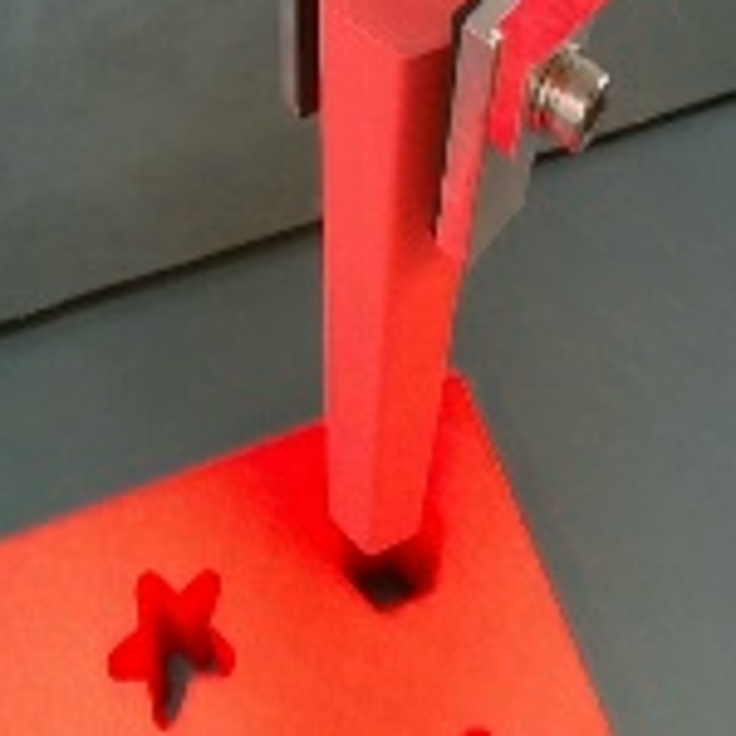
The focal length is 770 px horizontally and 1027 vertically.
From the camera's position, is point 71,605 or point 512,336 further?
point 512,336

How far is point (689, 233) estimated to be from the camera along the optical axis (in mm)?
387

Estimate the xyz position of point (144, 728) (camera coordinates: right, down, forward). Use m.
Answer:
(-0.064, 0.077, 0.223)

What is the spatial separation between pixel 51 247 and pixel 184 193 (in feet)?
0.204

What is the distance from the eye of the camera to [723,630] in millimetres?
294

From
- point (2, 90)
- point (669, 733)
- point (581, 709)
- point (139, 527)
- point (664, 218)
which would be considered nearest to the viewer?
point (581, 709)

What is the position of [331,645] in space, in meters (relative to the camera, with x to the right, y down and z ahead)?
(-0.011, 0.062, 0.236)

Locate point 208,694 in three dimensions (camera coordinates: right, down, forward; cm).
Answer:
(-4.7, 7.1, 22.8)

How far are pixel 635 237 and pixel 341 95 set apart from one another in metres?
0.287

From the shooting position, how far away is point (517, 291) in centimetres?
36.7

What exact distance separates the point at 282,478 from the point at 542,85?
170 millimetres

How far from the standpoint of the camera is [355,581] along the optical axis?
288mm

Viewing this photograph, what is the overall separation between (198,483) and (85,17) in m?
0.177

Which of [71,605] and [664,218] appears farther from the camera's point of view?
[664,218]

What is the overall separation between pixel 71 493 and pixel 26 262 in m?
0.086

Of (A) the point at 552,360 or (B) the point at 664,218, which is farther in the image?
(B) the point at 664,218

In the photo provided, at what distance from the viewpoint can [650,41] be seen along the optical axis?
411 millimetres

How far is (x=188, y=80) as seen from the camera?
1.138 feet

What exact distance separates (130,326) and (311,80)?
23.1cm

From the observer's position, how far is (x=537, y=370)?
34.6 centimetres

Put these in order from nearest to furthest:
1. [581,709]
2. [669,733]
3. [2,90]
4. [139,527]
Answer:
[581,709] < [139,527] < [669,733] < [2,90]

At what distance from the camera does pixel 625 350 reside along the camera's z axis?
0.352 meters

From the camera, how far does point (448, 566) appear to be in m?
0.249
